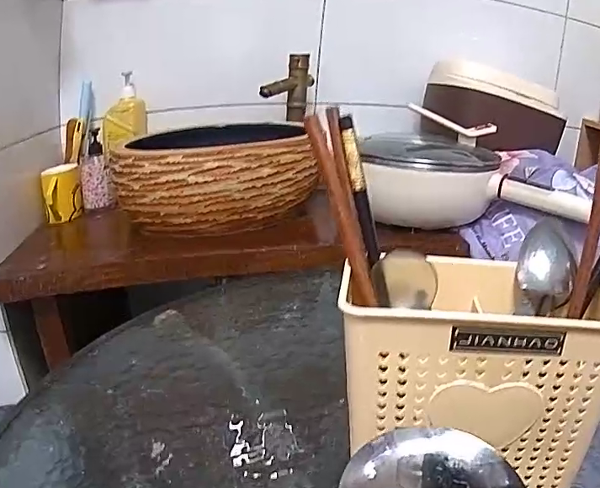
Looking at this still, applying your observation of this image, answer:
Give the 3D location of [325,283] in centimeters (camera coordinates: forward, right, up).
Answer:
(64.1, 3.2, -4.9)

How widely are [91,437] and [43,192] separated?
771mm

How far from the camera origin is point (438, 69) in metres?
1.028

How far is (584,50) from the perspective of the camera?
1153mm

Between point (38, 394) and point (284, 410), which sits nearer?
point (284, 410)

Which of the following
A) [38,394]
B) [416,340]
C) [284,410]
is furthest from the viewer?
[38,394]

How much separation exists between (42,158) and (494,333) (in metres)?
1.049

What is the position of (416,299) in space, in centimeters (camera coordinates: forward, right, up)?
(28.1, 6.5, -3.1)

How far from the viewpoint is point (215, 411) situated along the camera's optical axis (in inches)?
16.00

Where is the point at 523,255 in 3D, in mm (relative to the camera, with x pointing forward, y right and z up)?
(268, 123, -4)

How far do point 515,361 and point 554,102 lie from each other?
0.987 meters

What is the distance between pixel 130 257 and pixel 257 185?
0.219 metres

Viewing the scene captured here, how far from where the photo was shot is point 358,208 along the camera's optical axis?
0.272 metres

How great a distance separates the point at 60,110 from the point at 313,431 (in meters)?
1.034

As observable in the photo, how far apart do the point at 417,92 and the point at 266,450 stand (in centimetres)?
100.5

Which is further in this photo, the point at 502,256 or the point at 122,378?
the point at 502,256

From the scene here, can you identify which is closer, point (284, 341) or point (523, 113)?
point (284, 341)

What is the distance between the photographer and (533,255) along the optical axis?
0.265m

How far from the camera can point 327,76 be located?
1145 mm

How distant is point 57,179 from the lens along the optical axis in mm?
963

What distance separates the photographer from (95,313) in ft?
3.080

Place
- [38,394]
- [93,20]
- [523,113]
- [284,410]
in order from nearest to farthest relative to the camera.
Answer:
[284,410] → [38,394] → [523,113] → [93,20]

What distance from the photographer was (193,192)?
2.508ft
